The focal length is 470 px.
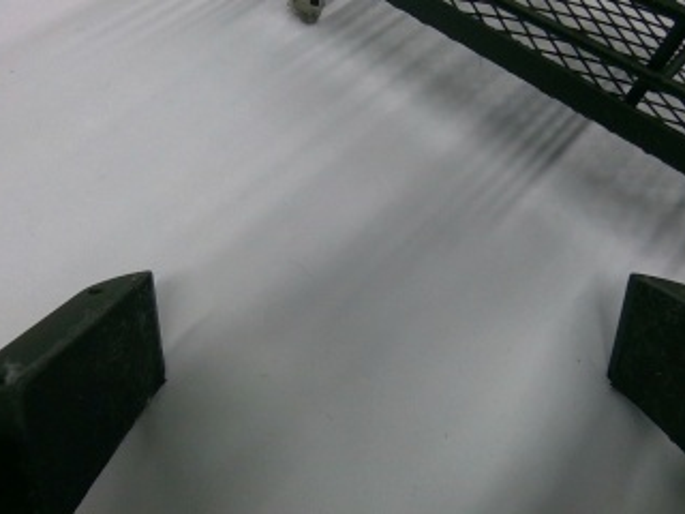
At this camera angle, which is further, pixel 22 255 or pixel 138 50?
pixel 138 50

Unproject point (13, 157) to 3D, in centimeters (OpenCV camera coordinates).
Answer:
(-9.9, -3.0, 13.9)

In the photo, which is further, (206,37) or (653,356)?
(206,37)

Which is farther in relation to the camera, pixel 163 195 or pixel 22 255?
pixel 163 195

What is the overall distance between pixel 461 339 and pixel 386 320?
0.056 feet

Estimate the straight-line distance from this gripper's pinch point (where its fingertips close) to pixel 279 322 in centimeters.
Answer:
2.9

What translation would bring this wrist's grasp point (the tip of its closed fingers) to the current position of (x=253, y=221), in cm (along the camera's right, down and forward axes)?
(-3.5, -1.8, 1.9)

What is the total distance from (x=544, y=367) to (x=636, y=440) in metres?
0.022

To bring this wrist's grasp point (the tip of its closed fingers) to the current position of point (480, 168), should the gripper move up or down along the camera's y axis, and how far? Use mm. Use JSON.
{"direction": "up", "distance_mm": 35}

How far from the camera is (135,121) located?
0.147 metres

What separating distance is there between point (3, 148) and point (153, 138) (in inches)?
1.77

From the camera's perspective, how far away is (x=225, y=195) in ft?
0.444

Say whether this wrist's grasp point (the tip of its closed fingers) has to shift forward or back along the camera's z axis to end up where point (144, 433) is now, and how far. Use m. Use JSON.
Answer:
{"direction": "back", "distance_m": 0.031}

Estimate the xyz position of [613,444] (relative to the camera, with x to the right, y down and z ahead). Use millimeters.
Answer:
(54, 37, 92)

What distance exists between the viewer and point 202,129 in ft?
0.479

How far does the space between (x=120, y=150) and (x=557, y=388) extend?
0.135m

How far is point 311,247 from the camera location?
0.429ft

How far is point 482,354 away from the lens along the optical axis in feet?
0.324

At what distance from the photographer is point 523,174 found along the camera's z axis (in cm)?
14.4

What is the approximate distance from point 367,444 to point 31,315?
77 mm

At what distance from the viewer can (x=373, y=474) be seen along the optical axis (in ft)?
0.351

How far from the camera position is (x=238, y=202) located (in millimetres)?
135

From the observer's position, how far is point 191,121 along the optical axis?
147 millimetres

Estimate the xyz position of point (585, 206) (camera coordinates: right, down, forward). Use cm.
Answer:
(7.4, -1.5, 14.1)

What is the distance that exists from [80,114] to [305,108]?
0.071 metres
